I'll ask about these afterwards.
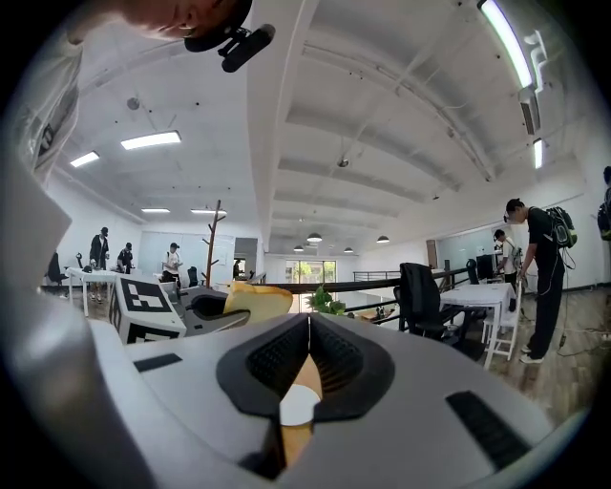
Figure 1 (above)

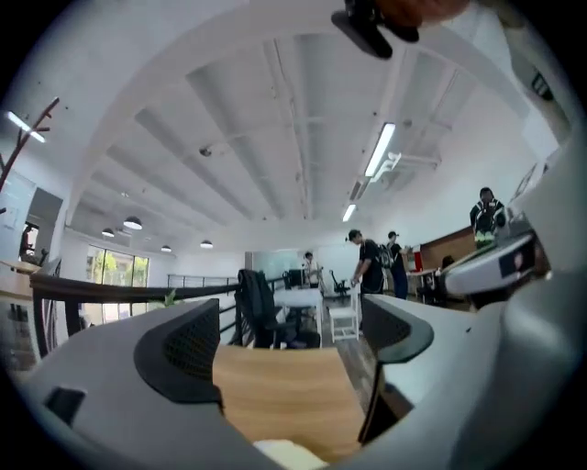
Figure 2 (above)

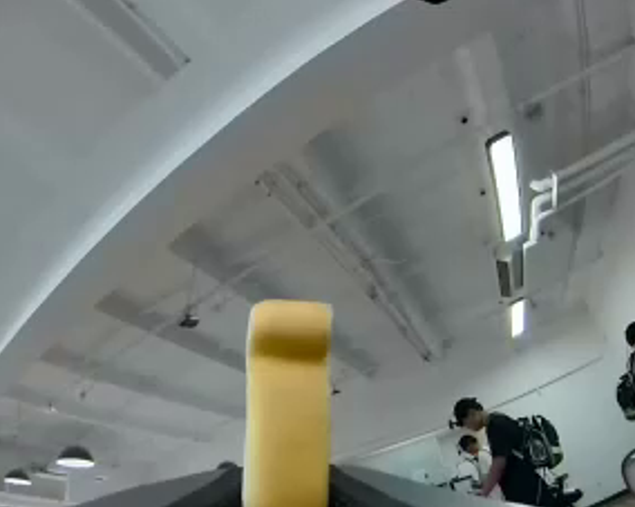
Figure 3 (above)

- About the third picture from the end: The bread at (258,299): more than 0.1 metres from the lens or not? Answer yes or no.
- yes
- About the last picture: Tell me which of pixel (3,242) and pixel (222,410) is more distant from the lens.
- pixel (222,410)
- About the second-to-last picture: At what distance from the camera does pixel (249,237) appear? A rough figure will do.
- approximately 6.4 metres
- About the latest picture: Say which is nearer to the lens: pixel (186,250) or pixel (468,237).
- pixel (186,250)
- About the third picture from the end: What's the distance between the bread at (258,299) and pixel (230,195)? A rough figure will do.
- approximately 5.4 metres
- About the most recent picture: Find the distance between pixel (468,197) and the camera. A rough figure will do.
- approximately 3.3 metres
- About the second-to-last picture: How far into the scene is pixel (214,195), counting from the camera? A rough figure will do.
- approximately 4.2 metres
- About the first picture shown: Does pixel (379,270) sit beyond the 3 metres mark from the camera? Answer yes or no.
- yes
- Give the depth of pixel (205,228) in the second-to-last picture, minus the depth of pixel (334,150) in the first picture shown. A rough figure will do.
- 3.4 metres
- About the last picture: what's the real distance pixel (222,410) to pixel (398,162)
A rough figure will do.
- approximately 5.5 metres
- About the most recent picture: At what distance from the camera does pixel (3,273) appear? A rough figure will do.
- approximately 2.6 metres
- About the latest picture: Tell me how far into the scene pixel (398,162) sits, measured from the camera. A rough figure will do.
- approximately 2.8 metres
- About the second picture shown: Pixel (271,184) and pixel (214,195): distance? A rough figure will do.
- approximately 2.0 metres
